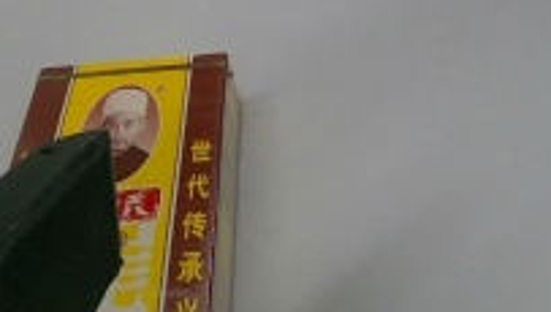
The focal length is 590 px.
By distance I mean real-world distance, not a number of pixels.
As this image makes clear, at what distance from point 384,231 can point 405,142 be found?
30 mm

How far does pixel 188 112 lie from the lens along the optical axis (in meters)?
0.16

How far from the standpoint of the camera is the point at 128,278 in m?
0.14

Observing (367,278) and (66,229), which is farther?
(367,278)

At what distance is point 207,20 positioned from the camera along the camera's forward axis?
0.21m

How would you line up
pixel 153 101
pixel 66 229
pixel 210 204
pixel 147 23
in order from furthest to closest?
pixel 147 23 → pixel 153 101 → pixel 210 204 → pixel 66 229

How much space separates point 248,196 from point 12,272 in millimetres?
109

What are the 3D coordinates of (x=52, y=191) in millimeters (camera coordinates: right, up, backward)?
(-29, -5, -78)

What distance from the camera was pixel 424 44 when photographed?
0.20 metres

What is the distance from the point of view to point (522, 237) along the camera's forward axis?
0.511 ft

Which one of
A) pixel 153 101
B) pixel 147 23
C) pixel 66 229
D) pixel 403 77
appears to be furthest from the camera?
pixel 147 23

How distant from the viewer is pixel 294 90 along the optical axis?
192mm

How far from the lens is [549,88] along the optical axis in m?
0.18

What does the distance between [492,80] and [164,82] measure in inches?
4.04

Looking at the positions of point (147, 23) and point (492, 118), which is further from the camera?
point (147, 23)

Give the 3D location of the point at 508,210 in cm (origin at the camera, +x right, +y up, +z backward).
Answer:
(6.4, -1.5, -16.1)

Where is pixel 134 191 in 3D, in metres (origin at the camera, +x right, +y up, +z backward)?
(-0.036, -0.009, -0.152)

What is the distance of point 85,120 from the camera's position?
166 millimetres

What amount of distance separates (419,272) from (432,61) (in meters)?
0.07

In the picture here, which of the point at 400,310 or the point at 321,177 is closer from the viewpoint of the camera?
the point at 400,310

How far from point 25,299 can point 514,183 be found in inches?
5.34

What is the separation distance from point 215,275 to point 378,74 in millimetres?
89

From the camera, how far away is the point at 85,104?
169 mm
